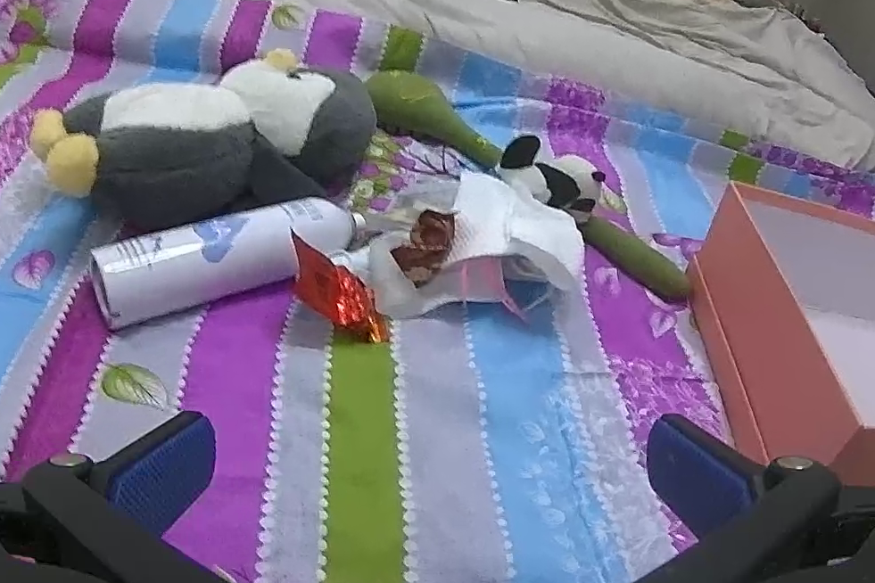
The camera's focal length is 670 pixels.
the white spray can how wide
Answer in mm. Digits only. 60
How far away from the viewer does the white cloth sit? Answer in mm. Digits only. 512
What distance is the striped bed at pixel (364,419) from the camera at? Answer in mm. Digits only. 424
